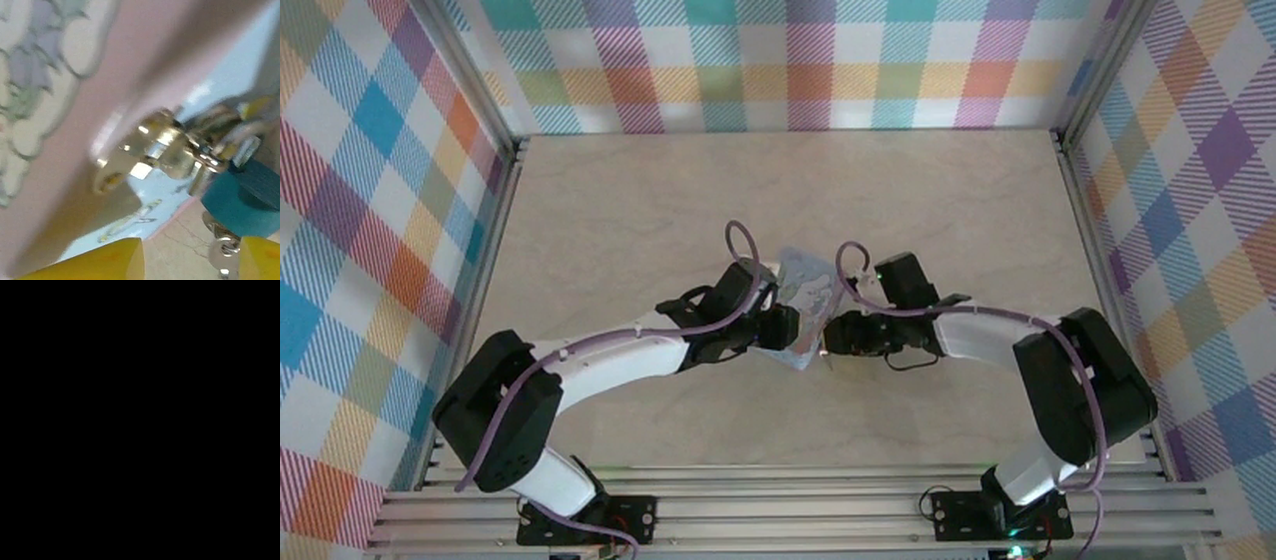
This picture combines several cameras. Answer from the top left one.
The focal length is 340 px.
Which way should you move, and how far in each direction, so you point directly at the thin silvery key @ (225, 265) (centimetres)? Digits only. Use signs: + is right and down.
1.3, 2.8
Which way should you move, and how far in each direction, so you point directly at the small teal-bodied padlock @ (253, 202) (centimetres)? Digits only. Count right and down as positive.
1.8, -1.3
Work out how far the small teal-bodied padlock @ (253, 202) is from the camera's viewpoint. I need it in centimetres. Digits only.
9.3
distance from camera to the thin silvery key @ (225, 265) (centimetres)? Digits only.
12.4
